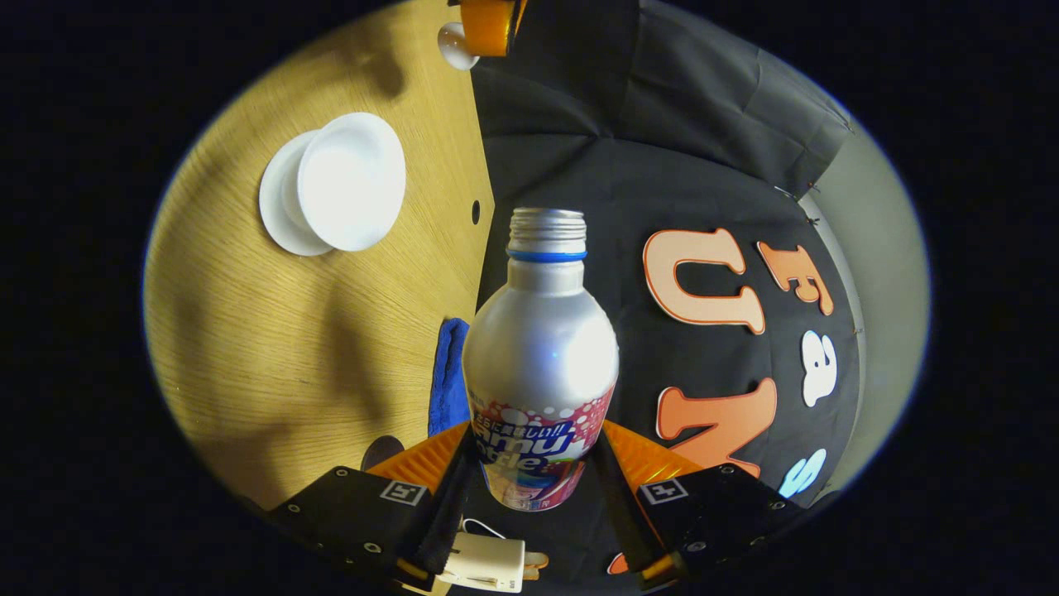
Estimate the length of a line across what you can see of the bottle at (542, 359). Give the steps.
True size ≈ 5.7 cm
Edge pixels: (462, 359), (617, 359)
Size in pixels = 617 − 462 = 155 px
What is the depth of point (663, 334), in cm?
48.6
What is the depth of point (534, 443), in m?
0.091
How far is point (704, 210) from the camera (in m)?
0.591
